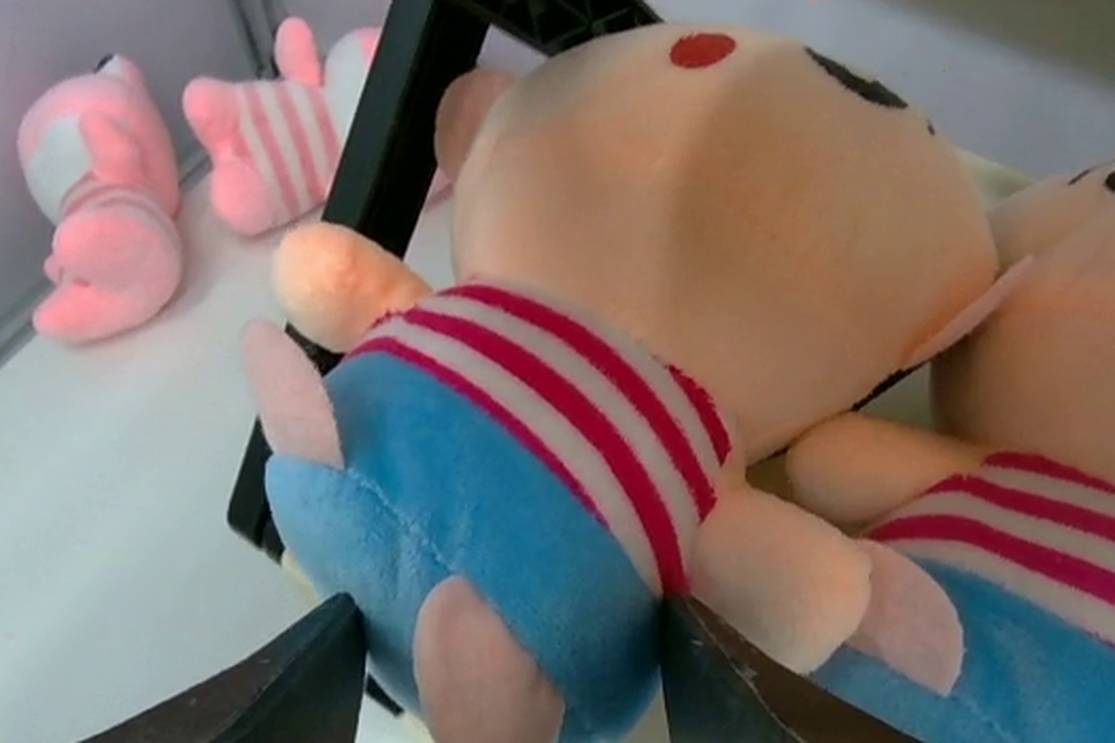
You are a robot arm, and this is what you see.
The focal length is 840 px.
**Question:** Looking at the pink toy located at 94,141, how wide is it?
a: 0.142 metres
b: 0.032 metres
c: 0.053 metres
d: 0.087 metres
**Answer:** d

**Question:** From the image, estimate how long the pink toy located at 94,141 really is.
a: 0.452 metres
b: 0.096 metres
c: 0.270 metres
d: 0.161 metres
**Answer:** d

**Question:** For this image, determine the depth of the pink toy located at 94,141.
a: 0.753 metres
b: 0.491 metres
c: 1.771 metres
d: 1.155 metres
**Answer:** b

